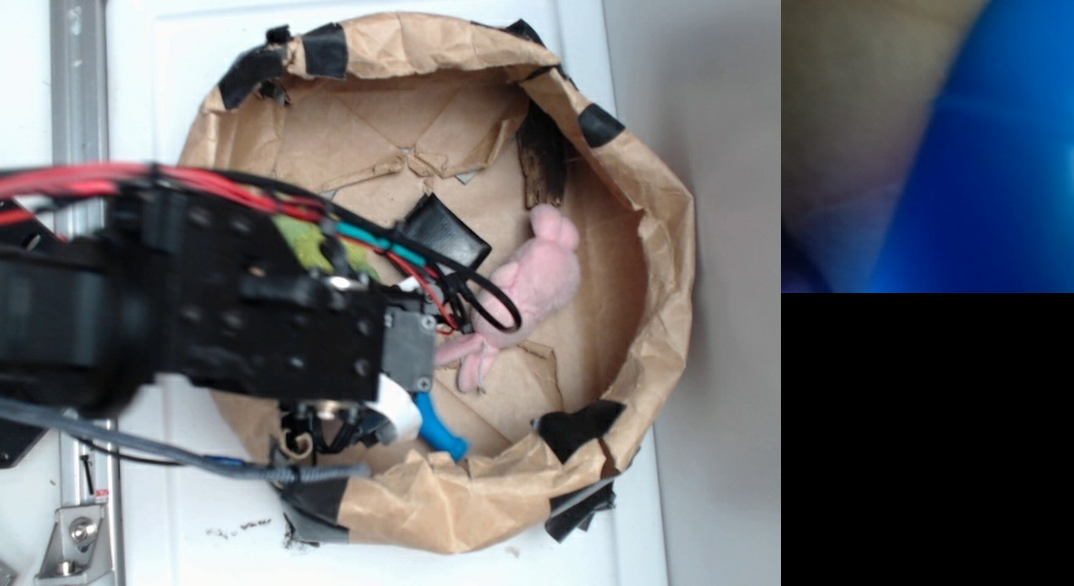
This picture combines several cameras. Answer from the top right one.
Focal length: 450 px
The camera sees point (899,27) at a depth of 3.9 inches.
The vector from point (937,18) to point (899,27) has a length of 0.3 inches.
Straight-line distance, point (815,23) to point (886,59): 0.7 inches.
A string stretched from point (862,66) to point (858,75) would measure 0.1 inches.
